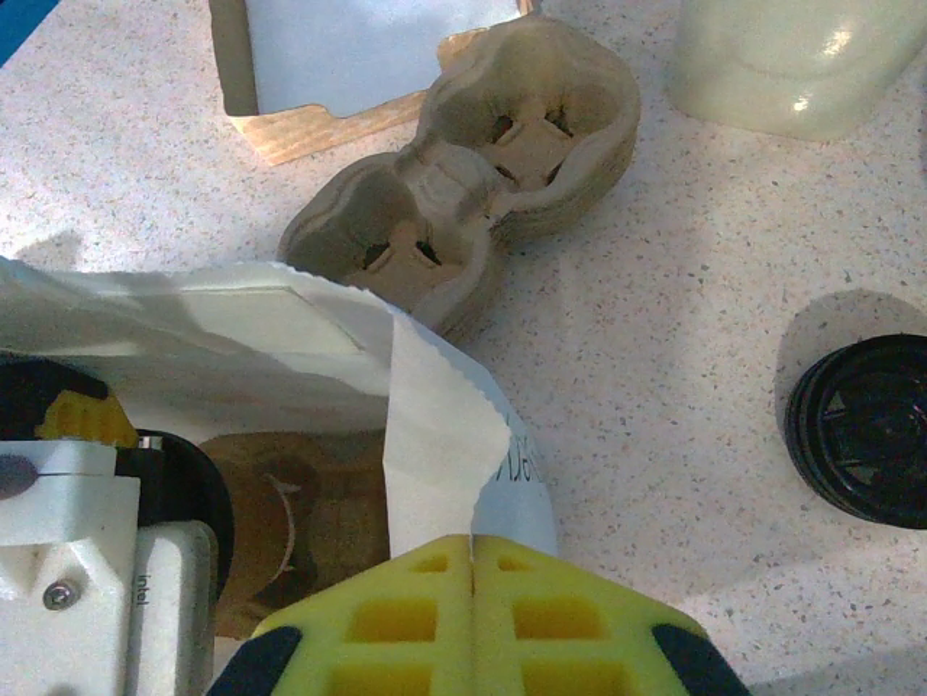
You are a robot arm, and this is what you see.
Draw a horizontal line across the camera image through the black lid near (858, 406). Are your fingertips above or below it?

Below

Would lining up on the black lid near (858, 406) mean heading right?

Yes

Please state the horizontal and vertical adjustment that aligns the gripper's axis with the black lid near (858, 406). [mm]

Right by 193 millimetres; down by 75 millimetres

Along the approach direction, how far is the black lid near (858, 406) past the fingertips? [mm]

Roughly 171 millimetres

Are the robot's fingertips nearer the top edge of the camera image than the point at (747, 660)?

Yes

